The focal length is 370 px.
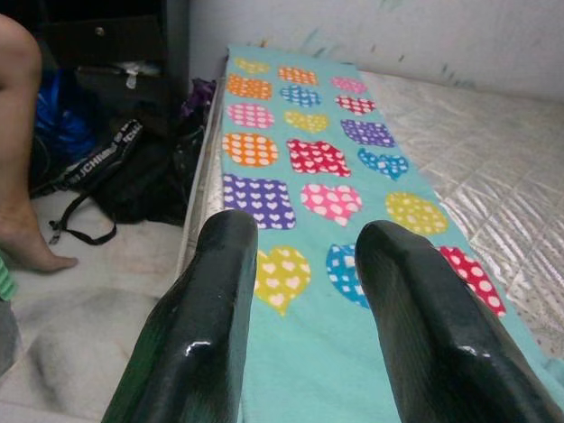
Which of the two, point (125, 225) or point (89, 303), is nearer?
point (89, 303)

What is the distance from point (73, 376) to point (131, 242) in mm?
399

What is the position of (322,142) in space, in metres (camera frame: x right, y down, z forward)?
(0.101, -0.171, 0.902)

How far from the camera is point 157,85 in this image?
1093 mm

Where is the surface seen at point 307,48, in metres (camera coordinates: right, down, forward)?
(0.098, -0.630, 1.395)

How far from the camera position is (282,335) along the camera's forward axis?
480mm

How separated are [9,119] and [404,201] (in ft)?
2.866

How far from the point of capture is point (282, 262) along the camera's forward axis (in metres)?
0.578

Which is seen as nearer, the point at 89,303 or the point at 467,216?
the point at 467,216

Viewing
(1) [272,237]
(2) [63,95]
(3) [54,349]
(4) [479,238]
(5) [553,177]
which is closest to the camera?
(1) [272,237]

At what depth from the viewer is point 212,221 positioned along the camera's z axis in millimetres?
95

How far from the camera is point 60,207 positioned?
3.770 ft

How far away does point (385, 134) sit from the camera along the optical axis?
1.009 meters

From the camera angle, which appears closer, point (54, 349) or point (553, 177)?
point (54, 349)

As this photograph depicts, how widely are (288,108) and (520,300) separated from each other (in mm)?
710

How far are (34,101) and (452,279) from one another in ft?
3.260

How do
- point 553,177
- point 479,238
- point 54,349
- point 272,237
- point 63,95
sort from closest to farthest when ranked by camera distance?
point 272,237 < point 479,238 < point 54,349 < point 553,177 < point 63,95

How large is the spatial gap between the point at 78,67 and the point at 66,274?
0.579 metres

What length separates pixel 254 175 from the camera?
2.433 feet

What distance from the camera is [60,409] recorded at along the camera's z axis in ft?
2.489

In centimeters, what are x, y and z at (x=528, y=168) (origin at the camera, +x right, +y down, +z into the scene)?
(69.5, -12.2, 101.4)

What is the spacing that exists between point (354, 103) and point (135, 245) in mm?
797

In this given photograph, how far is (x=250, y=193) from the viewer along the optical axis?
0.695m
